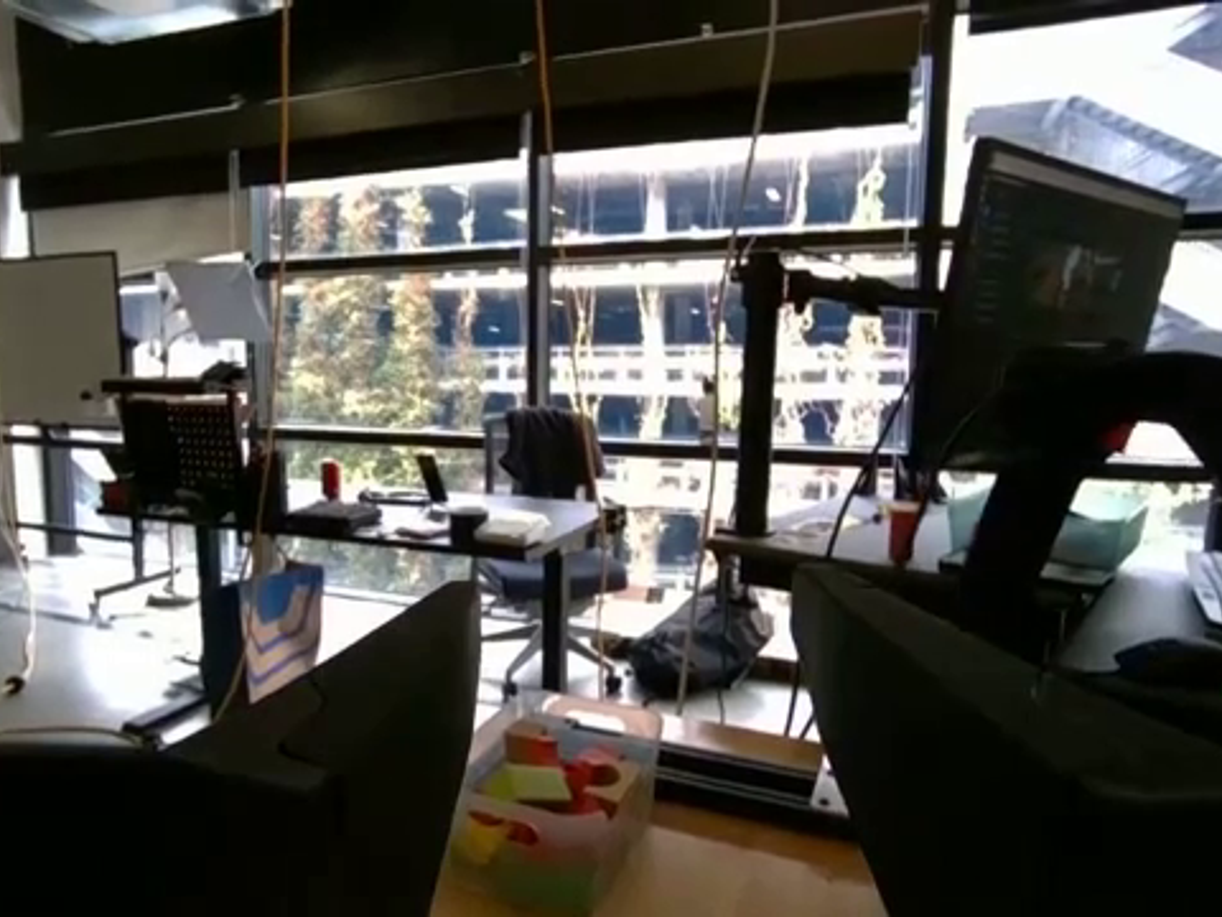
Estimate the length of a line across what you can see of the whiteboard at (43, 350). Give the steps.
Physical span ≈ 72.2 cm
Edge pixels: (38, 259), (48, 424)
Span in the image = √((48 − 38)² + (424 − 259)²) = 165 px
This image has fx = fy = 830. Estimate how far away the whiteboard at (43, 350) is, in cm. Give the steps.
Depth = focal length × physical span / span in the image = 830 × 72.2 / 165 = 363.2 cm
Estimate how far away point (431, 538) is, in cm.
227.8
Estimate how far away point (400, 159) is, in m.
3.647
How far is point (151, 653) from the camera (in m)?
3.554
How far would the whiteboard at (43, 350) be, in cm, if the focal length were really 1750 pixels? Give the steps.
Depth = focal length × physical span / span in the image = 1750 × 72.2 / 165 = 765.8 cm
